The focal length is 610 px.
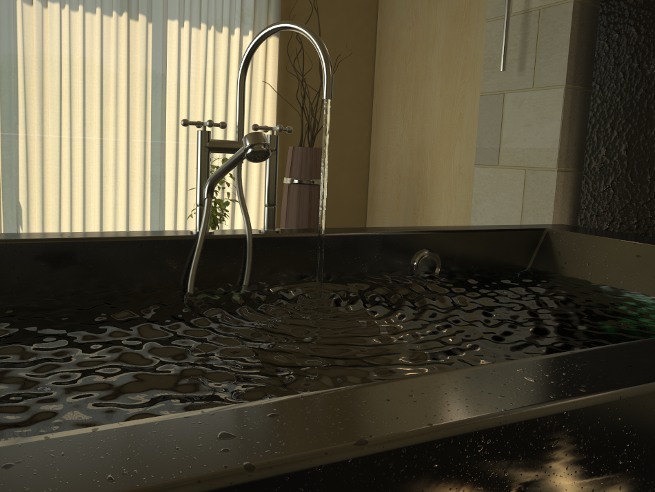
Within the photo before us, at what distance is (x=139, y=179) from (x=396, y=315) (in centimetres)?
254

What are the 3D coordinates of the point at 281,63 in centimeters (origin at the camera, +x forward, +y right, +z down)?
(369, -28, -110)

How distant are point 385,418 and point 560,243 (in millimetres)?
1472

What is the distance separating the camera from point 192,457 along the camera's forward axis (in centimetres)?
37

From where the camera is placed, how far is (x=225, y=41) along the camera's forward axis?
3.48m

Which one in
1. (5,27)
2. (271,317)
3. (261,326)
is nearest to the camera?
(261,326)

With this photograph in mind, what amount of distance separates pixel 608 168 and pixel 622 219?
0.19 m

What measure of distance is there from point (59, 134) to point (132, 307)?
2.36 meters

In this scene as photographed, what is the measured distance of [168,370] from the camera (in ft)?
2.70

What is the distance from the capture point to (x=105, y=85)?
3.20 m

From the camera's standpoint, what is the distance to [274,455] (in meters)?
0.37

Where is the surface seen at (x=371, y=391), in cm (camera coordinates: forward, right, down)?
(48, 3, 11)

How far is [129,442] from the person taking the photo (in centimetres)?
38

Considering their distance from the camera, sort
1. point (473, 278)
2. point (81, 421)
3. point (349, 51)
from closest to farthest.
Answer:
point (81, 421)
point (473, 278)
point (349, 51)

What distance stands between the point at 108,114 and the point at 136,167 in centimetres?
31

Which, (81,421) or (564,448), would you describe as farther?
(81,421)

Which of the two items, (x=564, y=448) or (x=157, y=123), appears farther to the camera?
(x=157, y=123)

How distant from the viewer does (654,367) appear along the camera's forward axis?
0.58 m

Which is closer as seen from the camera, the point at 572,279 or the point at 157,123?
the point at 572,279

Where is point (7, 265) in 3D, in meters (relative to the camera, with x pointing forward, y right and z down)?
(1.16, -0.60, 0.04)

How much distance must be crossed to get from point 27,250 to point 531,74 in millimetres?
1980

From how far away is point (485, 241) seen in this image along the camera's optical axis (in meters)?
1.72

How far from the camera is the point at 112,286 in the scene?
125cm
